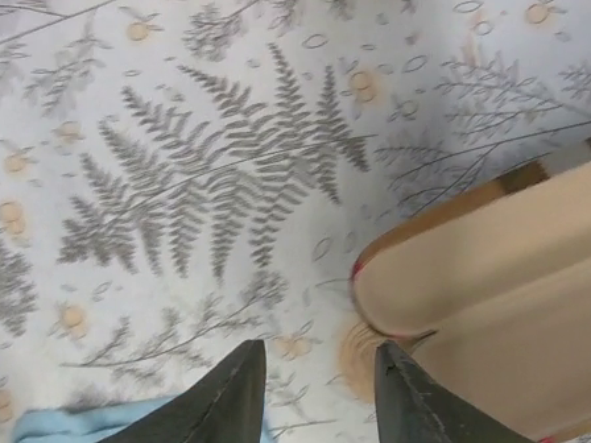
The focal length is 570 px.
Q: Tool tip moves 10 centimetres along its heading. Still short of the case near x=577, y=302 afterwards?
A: no
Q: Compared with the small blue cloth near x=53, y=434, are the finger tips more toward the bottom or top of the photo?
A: top
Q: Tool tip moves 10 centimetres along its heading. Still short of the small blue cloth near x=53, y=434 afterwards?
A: no
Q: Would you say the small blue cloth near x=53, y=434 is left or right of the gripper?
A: left
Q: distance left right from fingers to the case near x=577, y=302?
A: right 4.4 inches
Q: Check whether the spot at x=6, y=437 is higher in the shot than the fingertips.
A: no
